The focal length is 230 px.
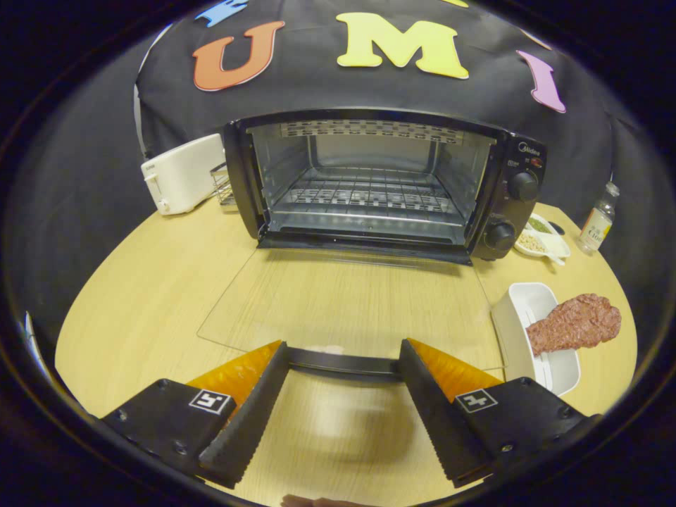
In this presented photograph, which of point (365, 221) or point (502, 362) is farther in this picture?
point (365, 221)

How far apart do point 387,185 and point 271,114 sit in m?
0.251

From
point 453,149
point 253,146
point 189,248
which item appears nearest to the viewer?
point 253,146

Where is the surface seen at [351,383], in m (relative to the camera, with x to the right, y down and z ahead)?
(0.010, 0.129, 0.165)

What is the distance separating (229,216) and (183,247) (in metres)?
0.119

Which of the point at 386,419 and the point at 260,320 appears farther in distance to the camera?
the point at 260,320

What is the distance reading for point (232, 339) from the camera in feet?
0.658

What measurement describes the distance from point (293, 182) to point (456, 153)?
25.7 cm

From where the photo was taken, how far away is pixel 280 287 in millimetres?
259

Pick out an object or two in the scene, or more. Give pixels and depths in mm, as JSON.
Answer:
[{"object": "door handle", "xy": [343, 364], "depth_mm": 146}, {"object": "counter", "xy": [157, 303], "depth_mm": 231}, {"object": "white dish", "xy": [519, 317], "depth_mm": 149}, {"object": "toaster oven", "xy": [382, 183], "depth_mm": 385}]

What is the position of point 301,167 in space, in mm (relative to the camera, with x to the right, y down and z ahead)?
(-65, -170, 363)

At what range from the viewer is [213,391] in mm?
73

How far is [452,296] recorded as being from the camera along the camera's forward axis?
0.783ft

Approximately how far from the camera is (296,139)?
1.044 ft

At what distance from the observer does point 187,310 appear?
227 millimetres

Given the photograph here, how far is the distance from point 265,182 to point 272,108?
43.1 centimetres

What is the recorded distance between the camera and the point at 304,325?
217 mm

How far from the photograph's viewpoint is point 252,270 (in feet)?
0.930
